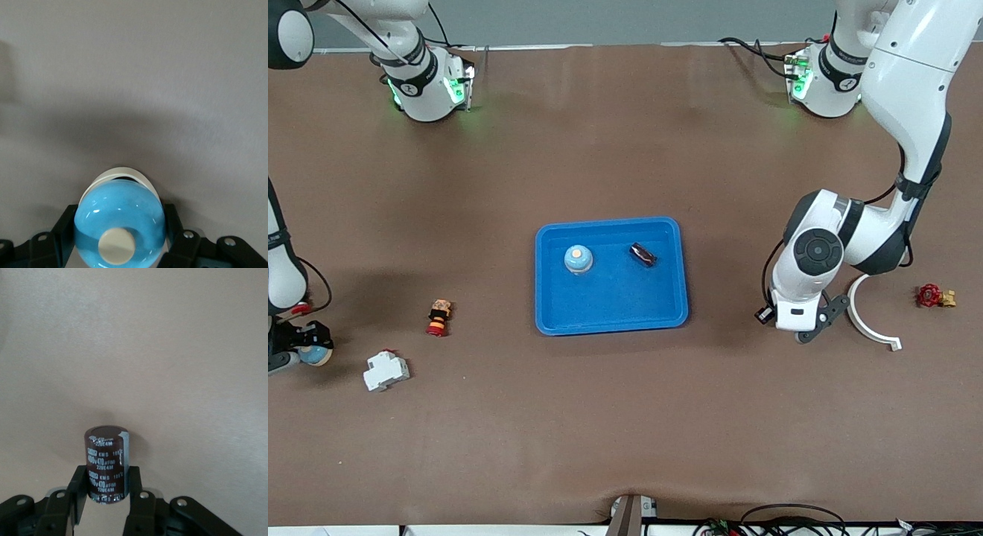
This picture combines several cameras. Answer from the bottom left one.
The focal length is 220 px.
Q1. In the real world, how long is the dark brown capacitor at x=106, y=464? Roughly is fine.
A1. 5 cm

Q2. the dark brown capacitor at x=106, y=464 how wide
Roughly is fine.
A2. 3 cm

